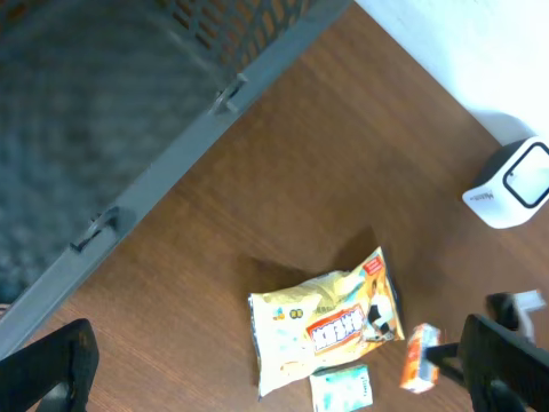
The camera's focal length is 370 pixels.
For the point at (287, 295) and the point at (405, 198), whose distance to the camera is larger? The point at (405, 198)
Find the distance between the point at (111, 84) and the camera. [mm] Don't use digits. Four hundred forty-four millimetres
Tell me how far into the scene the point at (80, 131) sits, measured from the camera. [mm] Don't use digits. Four hundred twenty-six millimetres
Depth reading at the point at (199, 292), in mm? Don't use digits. Four hundred sixty-two millimetres
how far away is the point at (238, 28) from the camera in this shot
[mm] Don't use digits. Four hundred seventeen millimetres
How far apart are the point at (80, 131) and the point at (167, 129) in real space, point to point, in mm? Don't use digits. Ninety-six millimetres
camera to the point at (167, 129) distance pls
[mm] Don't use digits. Four hundred fifty-three millimetres
